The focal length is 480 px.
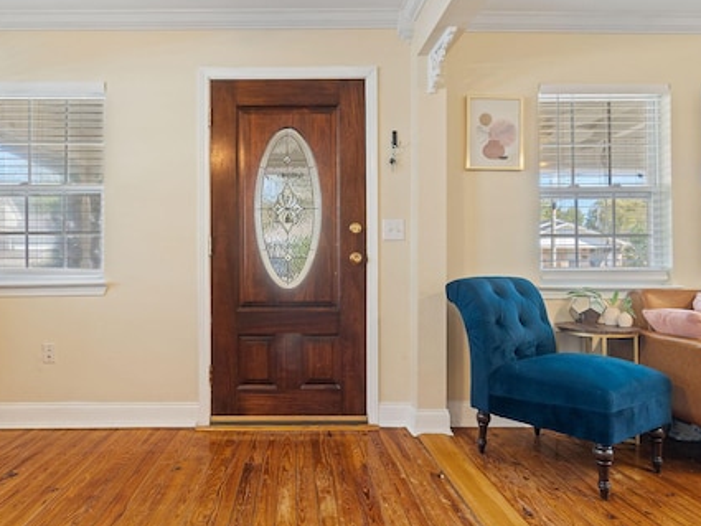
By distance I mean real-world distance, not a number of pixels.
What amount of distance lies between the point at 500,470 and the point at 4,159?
10.6 ft

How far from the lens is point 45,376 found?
2654 millimetres

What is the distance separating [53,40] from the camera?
2686mm

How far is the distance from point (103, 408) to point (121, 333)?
456 millimetres

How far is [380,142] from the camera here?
2907mm

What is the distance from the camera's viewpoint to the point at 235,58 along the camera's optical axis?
281 cm

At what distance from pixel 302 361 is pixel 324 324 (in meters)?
0.26

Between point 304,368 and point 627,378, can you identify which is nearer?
point 627,378

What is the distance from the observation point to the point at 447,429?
112 inches

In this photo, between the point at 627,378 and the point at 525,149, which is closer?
the point at 627,378

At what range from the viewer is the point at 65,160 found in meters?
2.69

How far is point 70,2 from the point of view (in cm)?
256

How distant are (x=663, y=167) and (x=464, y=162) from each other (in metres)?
1.22

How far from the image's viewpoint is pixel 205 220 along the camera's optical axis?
2.78 m

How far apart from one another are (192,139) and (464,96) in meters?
1.67

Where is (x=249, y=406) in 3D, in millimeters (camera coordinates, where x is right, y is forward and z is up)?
(-620, 2828, -869)

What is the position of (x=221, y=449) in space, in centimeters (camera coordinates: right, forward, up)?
(-69, 245, -99)

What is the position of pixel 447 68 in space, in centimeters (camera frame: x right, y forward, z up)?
(57, 301, 118)

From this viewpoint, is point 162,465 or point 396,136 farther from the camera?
point 396,136

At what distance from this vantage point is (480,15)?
2.97m

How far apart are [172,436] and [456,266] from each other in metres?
1.95
